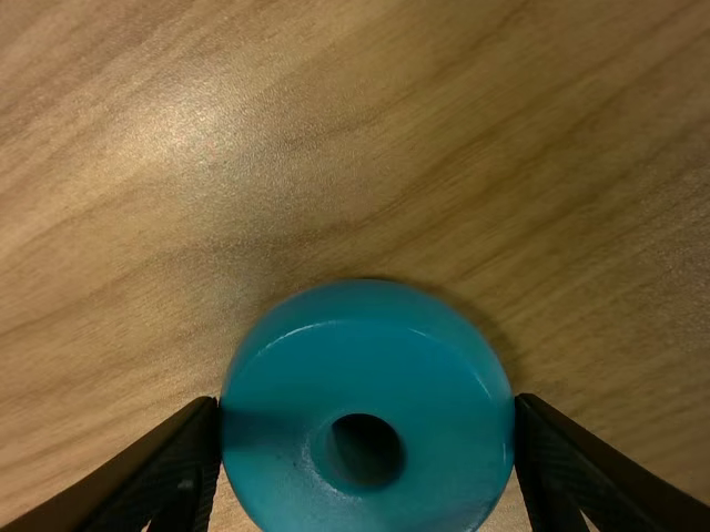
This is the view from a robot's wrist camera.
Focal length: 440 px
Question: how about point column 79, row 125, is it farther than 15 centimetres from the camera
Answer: no

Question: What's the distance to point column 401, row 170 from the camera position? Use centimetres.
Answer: about 8.9 centimetres

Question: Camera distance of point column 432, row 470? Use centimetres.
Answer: about 8.3 centimetres

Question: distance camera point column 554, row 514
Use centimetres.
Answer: about 6.7 centimetres

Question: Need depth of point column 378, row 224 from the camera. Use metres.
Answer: about 0.092 metres

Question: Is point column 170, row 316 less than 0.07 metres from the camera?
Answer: no

